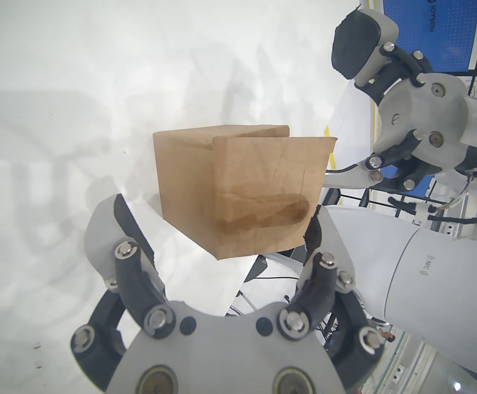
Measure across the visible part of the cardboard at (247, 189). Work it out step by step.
Actual span ≈ 12.9 cm
Edges: (160, 198), (322, 182)
Span in pixels = √((322 − 160)² + (198 − 182)²) = 163 px
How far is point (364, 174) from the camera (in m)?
0.136
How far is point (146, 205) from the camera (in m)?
0.157
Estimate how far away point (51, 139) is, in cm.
10.3
